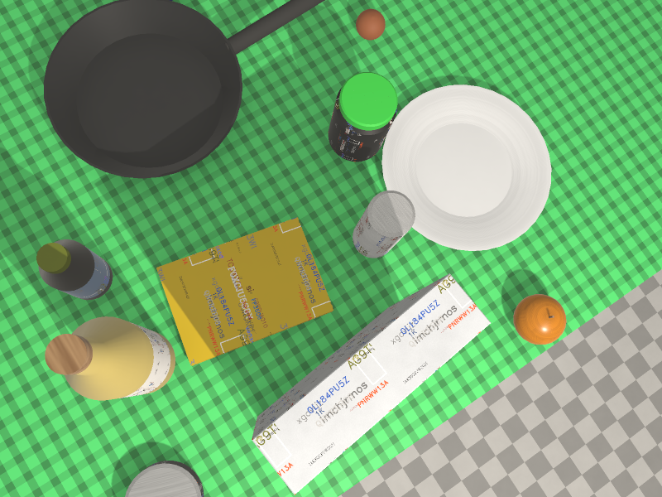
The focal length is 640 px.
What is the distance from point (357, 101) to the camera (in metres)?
0.728

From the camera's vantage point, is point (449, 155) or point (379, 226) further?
point (449, 155)

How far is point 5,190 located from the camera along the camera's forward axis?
2.593ft

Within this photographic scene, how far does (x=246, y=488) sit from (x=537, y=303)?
412mm

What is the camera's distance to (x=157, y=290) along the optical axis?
30.91 inches

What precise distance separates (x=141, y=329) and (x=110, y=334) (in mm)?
75

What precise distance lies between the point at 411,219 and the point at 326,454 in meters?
0.290

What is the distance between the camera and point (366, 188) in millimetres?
836

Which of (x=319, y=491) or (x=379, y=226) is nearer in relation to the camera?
(x=379, y=226)

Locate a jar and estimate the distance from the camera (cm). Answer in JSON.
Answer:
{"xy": [362, 116], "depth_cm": 72.5}

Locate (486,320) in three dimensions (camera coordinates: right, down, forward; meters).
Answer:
(0.129, 0.060, 0.529)

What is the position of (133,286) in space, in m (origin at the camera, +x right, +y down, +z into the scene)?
(-0.242, 0.046, 0.783)

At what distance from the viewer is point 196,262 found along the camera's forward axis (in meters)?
0.780

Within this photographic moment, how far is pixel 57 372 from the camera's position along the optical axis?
1.542 feet

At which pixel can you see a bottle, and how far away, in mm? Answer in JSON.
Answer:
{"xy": [74, 269], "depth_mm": 666}

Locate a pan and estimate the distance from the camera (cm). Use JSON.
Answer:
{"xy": [150, 84], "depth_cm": 83.1}

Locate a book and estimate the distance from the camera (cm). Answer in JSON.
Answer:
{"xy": [244, 291], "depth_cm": 77.9}

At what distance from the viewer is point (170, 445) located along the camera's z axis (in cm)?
75.2

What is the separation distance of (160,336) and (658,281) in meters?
1.349

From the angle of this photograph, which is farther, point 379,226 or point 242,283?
point 242,283

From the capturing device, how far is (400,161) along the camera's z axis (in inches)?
32.91
